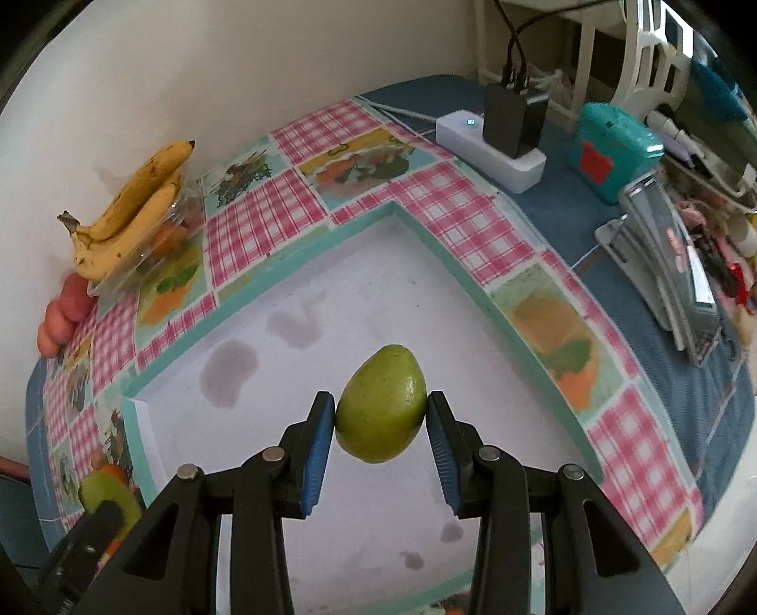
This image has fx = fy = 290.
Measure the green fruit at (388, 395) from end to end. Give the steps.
Actual size ≈ 4.7 cm
Opposite edges: (354, 456), (412, 355)
Size in the image = √((412 - 354)² + (456 - 355)²) = 116 px
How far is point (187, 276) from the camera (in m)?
0.25
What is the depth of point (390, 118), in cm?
30.1
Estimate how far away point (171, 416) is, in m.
0.20
